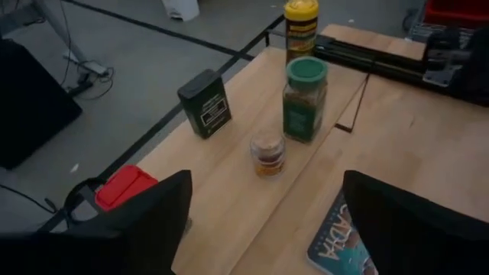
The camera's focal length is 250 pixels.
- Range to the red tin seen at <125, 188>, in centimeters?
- 23.3cm
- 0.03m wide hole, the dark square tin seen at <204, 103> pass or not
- Nope
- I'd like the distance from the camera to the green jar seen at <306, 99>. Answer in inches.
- 10.8in
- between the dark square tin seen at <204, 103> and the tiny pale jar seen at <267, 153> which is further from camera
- The dark square tin
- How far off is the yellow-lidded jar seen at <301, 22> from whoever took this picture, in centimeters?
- 36.2cm
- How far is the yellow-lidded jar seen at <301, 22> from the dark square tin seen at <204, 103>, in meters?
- 0.190m
